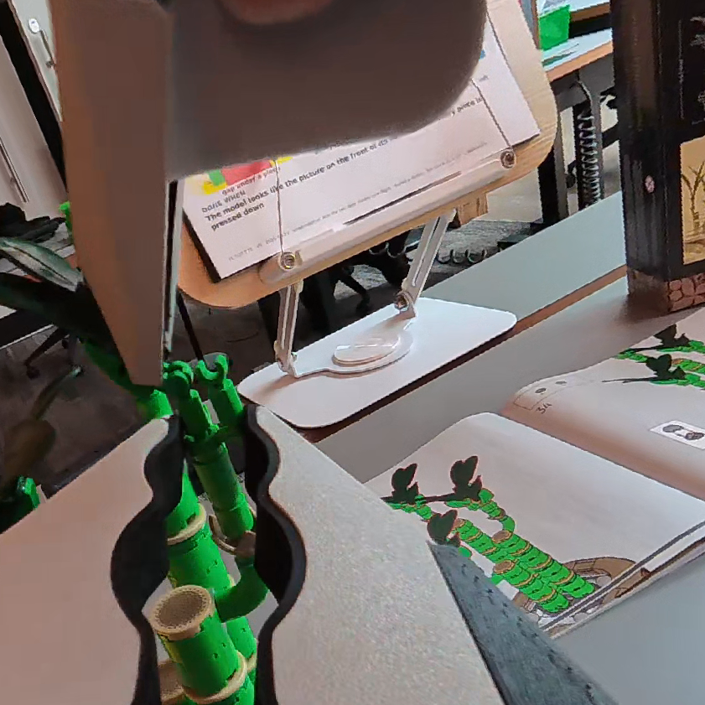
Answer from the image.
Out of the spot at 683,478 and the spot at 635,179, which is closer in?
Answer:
the spot at 683,478
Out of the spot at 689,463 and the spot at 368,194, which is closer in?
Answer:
the spot at 689,463
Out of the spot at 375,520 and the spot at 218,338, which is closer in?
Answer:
the spot at 375,520
